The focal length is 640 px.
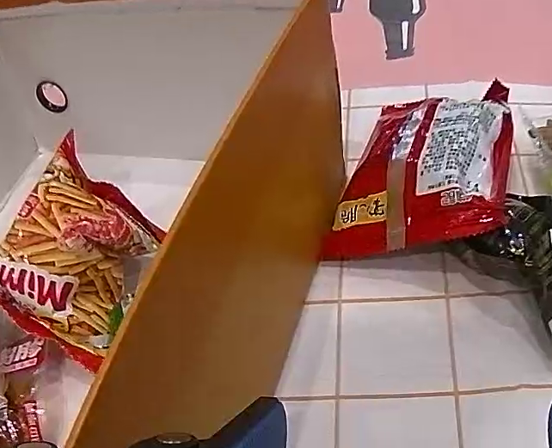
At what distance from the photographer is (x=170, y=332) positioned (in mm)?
168

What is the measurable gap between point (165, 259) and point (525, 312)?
172mm

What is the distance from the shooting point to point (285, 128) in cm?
23.8

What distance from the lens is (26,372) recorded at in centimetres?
25.8

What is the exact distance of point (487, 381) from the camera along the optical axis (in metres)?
0.245

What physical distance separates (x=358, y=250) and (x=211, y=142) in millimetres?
110

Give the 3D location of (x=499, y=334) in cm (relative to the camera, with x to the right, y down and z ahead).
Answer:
(9.4, 4.7, 25.9)

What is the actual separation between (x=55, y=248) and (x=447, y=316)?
0.172 meters

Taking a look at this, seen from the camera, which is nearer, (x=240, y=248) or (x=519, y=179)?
(x=240, y=248)

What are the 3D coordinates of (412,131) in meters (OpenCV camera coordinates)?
(0.065, -0.045, 0.305)

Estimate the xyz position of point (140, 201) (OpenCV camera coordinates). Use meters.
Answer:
(-0.075, -0.013, 0.349)

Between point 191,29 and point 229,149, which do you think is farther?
point 191,29

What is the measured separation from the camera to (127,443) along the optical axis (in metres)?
0.148

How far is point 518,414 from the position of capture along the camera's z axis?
232 mm

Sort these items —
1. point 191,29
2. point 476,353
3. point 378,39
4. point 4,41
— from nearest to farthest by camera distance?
point 476,353 < point 191,29 < point 4,41 < point 378,39

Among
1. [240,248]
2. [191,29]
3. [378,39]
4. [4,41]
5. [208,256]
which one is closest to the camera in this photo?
[208,256]

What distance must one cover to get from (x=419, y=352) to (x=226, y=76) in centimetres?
16.1

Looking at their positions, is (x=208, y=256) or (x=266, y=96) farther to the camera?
(x=266, y=96)

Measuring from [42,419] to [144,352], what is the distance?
0.413 ft

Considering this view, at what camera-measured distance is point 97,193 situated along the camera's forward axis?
28.6 cm

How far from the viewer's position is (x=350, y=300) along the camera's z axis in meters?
0.287

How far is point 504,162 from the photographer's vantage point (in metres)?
0.283

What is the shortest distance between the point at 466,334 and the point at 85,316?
0.539 feet
